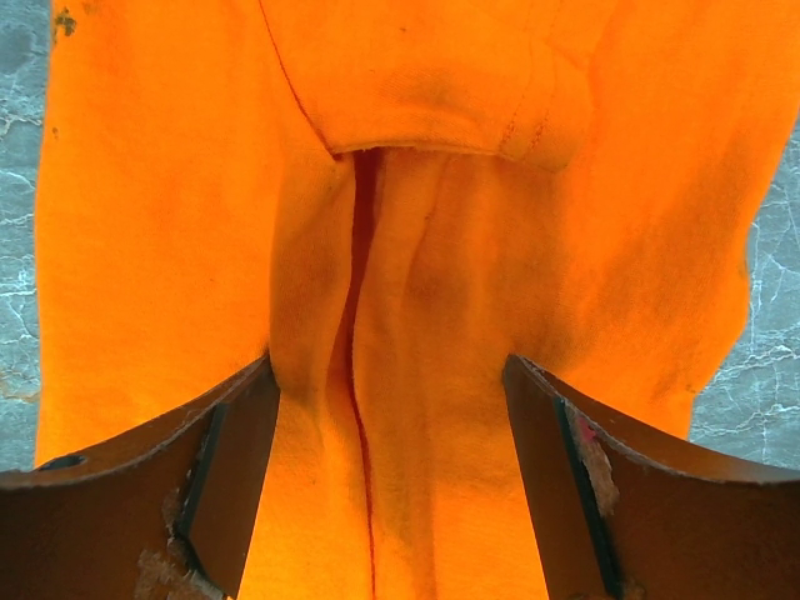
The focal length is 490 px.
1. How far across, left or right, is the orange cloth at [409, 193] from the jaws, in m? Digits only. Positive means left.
-0.005
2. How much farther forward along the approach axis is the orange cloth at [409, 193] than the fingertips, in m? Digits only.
0.027
